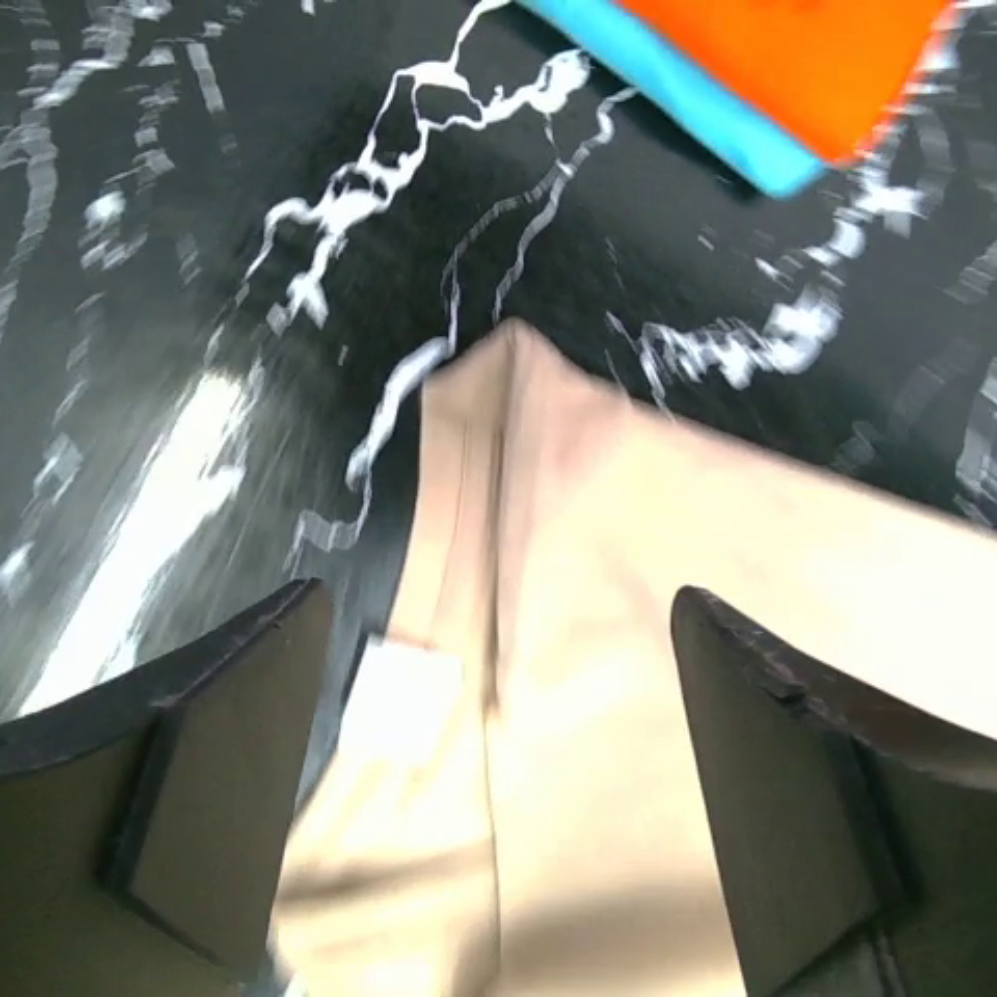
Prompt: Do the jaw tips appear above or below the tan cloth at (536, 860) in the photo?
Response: The jaw tips appear above the tan cloth at (536, 860) in the photo.

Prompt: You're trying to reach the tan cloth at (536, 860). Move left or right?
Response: To bring the tool in line with the tan cloth at (536, 860), nudge it right.

